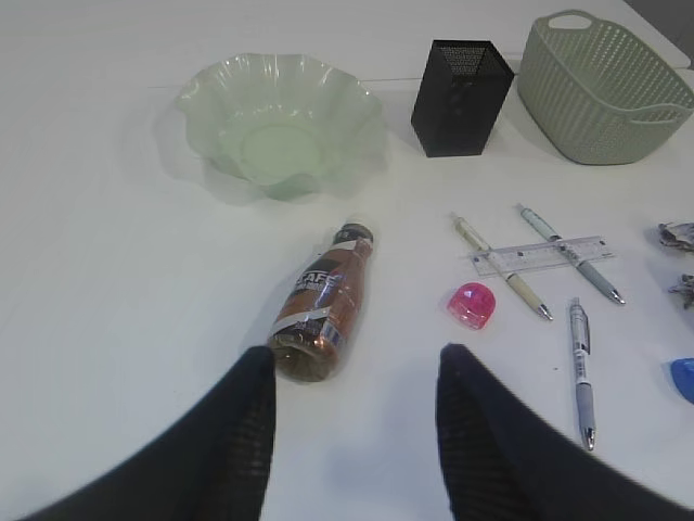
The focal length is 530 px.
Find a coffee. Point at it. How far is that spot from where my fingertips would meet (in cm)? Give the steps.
Where the fingertips would meet: pixel (358, 383), depth ≈ 12.0 cm
Coffee: pixel (321, 305), depth ≈ 40.4 cm
Forward = object depth - fingertip depth = 40.4 - 12.0 = 28.4 cm
Right of the fingertips ≈ -2.2 cm
Down from the fingertips ≈ 1.6 cm
Distance = √(forward² + right² + down²) = √(28.4² + (-2.2)² + 1.6²) = 28.5 cm
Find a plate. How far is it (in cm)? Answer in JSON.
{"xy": [218, 93], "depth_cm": 58.5}
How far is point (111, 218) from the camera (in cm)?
50.1
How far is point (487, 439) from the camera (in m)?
0.085
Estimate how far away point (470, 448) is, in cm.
9.5
